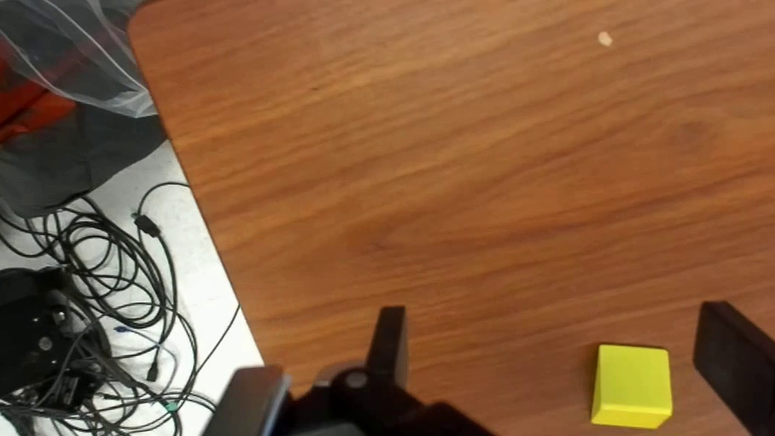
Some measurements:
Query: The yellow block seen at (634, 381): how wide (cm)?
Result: 3.4 cm
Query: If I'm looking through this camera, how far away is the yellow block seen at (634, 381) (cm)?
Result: 24.2 cm
